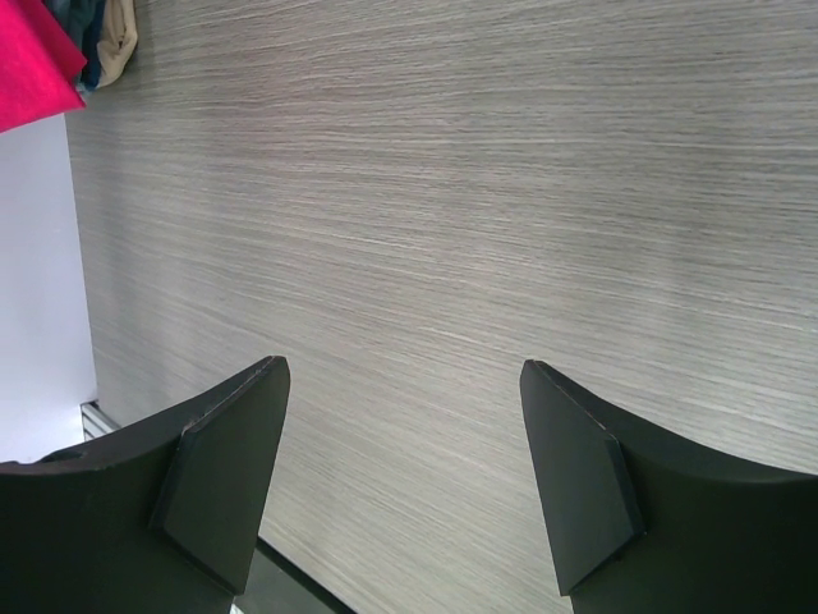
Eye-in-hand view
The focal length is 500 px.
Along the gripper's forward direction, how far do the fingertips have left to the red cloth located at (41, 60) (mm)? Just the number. 327
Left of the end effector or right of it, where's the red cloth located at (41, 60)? left
